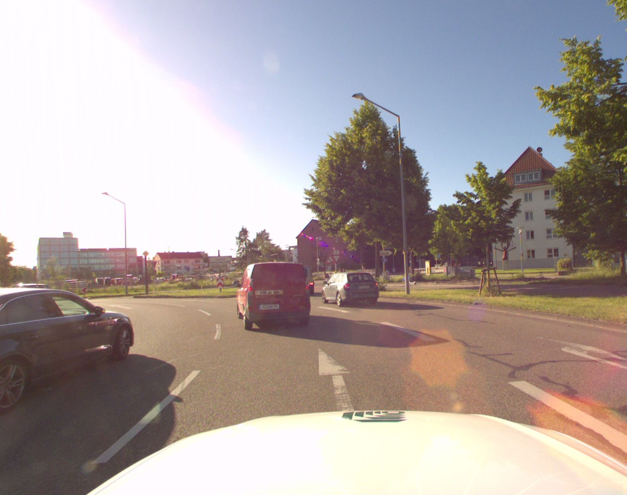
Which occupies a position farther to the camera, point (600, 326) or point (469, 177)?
point (469, 177)

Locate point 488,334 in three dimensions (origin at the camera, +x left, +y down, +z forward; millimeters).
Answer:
(-3731, 1827, 7624)

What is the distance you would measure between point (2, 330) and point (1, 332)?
0.08 feet

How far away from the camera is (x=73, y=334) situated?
603 cm

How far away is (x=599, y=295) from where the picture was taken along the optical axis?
1271 cm

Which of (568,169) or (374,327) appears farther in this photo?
(568,169)

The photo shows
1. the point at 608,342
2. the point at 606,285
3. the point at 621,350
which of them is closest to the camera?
the point at 621,350

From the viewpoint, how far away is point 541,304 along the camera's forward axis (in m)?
11.5

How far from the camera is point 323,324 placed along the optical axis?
10.6 metres

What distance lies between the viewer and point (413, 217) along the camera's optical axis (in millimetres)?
22543

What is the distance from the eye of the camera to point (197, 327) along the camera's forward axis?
1149 centimetres

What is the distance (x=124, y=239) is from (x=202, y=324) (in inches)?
1400

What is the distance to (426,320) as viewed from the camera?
10.1m

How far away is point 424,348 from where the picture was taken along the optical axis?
6.80m

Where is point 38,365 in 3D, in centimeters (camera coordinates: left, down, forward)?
(341, 149, 538)

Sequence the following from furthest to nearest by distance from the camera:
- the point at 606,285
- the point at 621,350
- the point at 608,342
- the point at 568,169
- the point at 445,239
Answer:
the point at 445,239 → the point at 568,169 → the point at 606,285 → the point at 608,342 → the point at 621,350

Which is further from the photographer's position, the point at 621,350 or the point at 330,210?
the point at 330,210

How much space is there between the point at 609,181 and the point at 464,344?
16.0 metres

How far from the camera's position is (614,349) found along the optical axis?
5.68 metres

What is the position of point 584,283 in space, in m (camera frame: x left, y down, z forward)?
(-13.99, 1.78, 17.89)

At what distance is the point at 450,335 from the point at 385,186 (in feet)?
47.0

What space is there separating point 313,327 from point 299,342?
2073 mm

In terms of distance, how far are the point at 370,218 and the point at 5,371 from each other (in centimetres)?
1824
